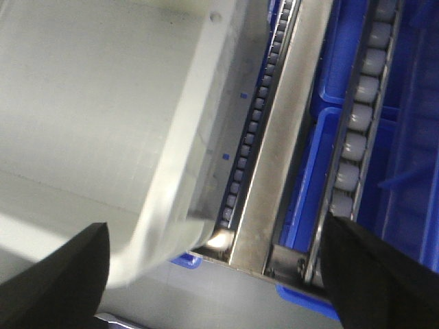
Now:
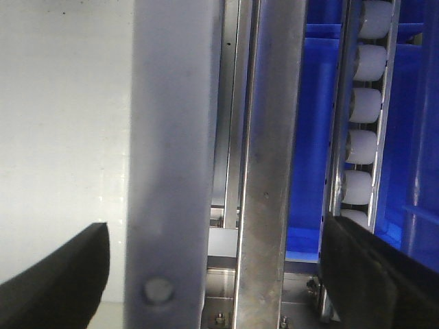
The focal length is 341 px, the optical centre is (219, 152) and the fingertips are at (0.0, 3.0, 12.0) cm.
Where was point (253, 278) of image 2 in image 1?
[253, 217]
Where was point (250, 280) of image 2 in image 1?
[250, 218]
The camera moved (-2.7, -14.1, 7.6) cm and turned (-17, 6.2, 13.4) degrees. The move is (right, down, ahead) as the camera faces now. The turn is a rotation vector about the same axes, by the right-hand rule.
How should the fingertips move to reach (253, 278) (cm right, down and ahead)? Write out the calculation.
Same point in image 1: (253, 217)
Lens distortion: small
Corrected for the turn = (253, 217) rotated by (17, -6.2, -13.4) degrees = (218, 110)
Disparity in y = 110 - 278 = -168 px
Pixels from centre = 110 - 152 = -42 px
Depth = (focal length * move down - pixels from centre * move ahead) / disparity = (341 * (-14.1) - (-42) * 7.6) / (-168) = (-4808.1 - (-319.2)) / (-168) = -4488.9 / (-168) = 26.7 cm
Right of the camera = (x - centre x) * depth / focal length = (253 - 219) * 26.7 / 341 = 2.7 cm
Down from the camera = (y - centre y) * depth / focal length = (278 - 152) * 26.7 / 341 = 9.9 cm
From the fingertips = (right, down, depth) - fingertips = (2.7, 9.9, 26.7) - (0.0, 3.0, 12.0) = (2.7, 6.9, 14.7) cm
Between the fingers? no
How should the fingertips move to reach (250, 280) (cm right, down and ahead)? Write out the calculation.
Same point in image 1: (250, 218)
Lens distortion: small
Corrected for the turn = (250, 218) rotated by (17, -6.2, -13.4) degrees = (215, 112)
Disparity in y = 112 - 280 = -168 px
Pixels from centre = 112 - 152 = -40 px
Depth = (focal length * move down - pixels from centre * move ahead) / disparity = (341 * (-14.1) - (-40) * 7.6) / (-168) = (-4808.1 - (-304)) / (-168) = -4504.1 / (-168) = 26.8 cm
Right of the camera = (x - centre x) * depth / focal length = (250 - 219) * 26.8 / 341 = 2.4 cm
Down from the camera = (y - centre y) * depth / focal length = (280 - 152) * 26.8 / 341 = 10.1 cm
From the fingertips = (right, down, depth) - fingertips = (2.4, 10.1, 26.8) - (0.0, 3.0, 12.0) = (2.4, 7.1, 14.8) cm
Between the fingers? no
